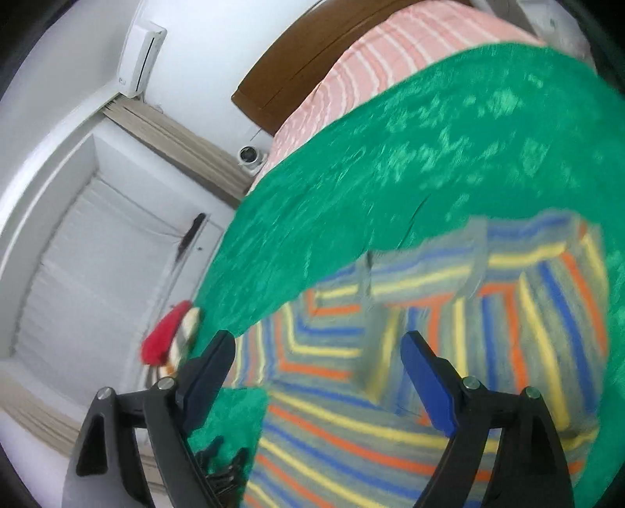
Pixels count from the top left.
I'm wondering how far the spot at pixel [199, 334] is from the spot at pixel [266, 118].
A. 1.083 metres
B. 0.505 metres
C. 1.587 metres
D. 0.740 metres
C. 1.587 metres
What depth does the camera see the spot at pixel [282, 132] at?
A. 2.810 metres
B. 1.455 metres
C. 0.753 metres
B. 1.455 metres
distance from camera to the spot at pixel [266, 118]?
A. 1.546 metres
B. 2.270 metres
A. 1.546 metres
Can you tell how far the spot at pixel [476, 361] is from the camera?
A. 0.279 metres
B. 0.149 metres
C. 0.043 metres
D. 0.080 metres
B. 0.149 metres
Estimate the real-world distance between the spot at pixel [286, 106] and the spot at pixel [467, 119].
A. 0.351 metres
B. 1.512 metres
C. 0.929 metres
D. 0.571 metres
B. 1.512 metres
